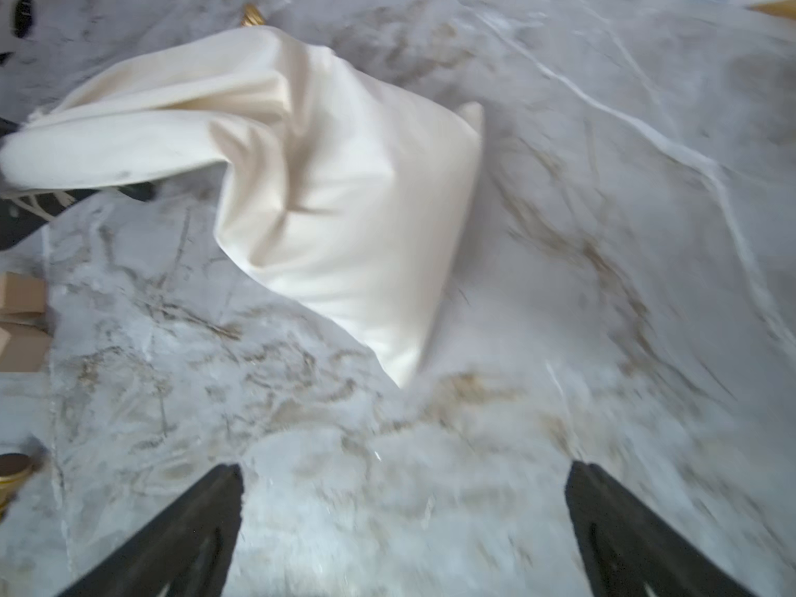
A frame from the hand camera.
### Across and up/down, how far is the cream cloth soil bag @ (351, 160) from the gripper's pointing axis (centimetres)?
Left by 3.2 cm and up by 5.9 cm

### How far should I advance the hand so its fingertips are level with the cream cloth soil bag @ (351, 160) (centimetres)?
Around 12.9 cm

